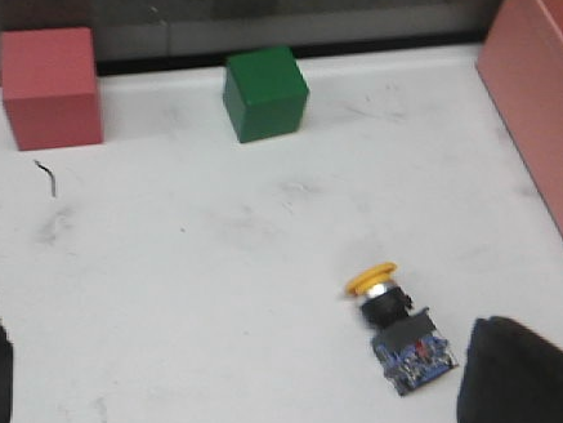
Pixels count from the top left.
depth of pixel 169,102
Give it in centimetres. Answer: 48.7
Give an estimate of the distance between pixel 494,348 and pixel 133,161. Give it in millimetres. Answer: 393
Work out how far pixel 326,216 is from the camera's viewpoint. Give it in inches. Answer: 18.0
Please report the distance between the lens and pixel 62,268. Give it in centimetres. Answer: 40.9
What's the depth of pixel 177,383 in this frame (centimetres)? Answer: 38.4
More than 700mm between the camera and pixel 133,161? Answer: no
